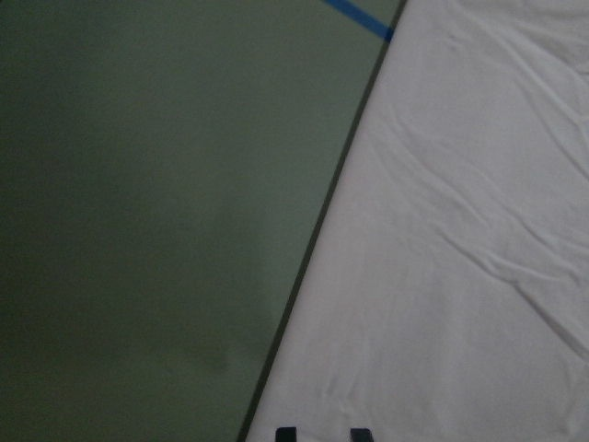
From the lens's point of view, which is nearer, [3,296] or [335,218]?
[3,296]

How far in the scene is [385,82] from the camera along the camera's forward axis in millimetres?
259

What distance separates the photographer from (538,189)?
27.9 cm

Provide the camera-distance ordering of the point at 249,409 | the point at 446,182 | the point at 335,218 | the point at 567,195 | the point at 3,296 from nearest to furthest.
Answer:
1. the point at 3,296
2. the point at 249,409
3. the point at 335,218
4. the point at 446,182
5. the point at 567,195

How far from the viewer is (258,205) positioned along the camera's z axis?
0.224 m

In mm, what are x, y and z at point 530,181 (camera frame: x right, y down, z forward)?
(153, -27, 278)

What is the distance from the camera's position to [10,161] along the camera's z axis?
0.194 m

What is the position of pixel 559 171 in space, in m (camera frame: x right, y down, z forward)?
(0.177, -0.035, 0.286)

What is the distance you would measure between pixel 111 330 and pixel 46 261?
0.042m

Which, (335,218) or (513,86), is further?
(513,86)

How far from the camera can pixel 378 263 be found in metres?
0.239

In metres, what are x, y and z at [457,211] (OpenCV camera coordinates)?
(0.098, -0.007, 0.259)

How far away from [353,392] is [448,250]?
0.098 metres

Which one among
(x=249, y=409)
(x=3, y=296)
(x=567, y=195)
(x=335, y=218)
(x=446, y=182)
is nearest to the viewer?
(x=3, y=296)

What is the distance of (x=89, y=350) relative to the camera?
0.627 feet

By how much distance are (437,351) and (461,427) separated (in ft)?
0.138

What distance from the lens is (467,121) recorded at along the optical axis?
0.892ft

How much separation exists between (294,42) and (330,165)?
0.245 feet

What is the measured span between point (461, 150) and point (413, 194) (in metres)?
0.047

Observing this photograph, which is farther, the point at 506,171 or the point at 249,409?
the point at 506,171

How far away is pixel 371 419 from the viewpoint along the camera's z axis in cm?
22.2

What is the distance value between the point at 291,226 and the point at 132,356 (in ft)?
0.323

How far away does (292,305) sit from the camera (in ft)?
0.725
